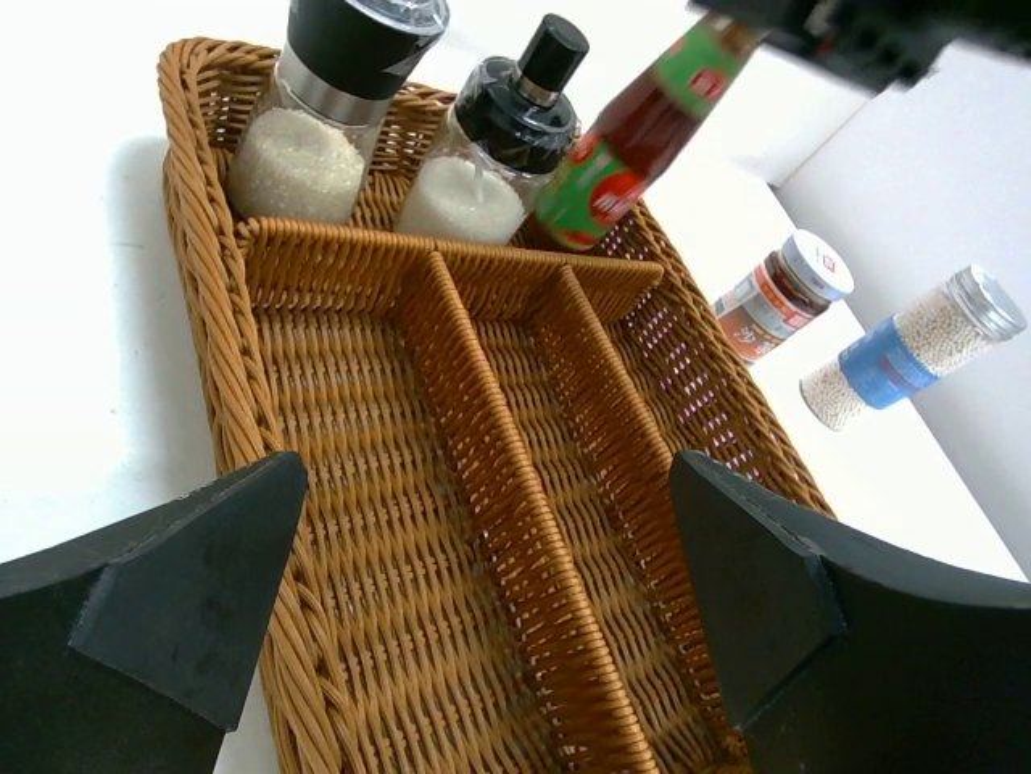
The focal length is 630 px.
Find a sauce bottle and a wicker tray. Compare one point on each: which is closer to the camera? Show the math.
Sauce bottle: at (641, 129), depth ≈ 33.8 cm
Wicker tray: at (485, 403), depth ≈ 26.5 cm
Compare the depths: 26.5 < 33.8
Closer: wicker tray
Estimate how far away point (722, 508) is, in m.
0.114
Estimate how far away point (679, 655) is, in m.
0.298
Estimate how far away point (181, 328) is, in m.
0.275
